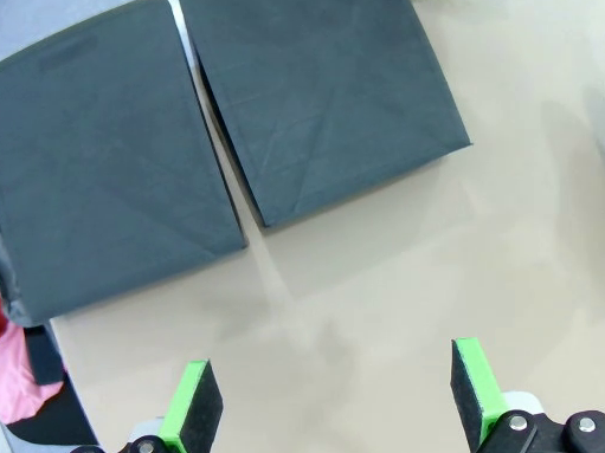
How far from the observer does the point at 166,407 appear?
37.9 centimetres

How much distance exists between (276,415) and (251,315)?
10.1 centimetres

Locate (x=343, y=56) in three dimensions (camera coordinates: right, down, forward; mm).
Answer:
(37, -157, 373)

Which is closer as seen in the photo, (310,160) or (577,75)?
(310,160)

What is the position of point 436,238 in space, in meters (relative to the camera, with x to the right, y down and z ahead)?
(0.139, 0.012, 0.431)

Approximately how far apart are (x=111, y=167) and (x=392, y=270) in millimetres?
282

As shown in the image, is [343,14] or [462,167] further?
[462,167]

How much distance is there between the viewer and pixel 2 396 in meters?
0.769

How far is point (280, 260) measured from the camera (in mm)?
418

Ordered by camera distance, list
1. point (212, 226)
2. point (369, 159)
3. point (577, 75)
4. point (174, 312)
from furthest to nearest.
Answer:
point (577, 75), point (174, 312), point (369, 159), point (212, 226)

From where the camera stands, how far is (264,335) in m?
0.401

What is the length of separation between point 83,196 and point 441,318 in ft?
1.174

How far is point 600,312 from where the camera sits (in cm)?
42.0

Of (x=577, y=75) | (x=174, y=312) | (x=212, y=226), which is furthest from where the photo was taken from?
(x=577, y=75)

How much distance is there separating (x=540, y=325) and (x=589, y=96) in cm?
33.5

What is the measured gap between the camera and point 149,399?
1.249ft

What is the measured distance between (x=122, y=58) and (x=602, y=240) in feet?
1.850

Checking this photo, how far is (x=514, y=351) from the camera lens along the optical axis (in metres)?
0.407

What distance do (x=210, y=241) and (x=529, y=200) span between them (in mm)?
354

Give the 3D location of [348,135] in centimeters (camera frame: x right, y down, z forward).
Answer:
(4.0, -8.1, 37.3)

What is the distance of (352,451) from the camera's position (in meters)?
0.378

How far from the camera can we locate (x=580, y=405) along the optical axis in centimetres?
39.4

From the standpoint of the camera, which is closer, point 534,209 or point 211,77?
point 211,77
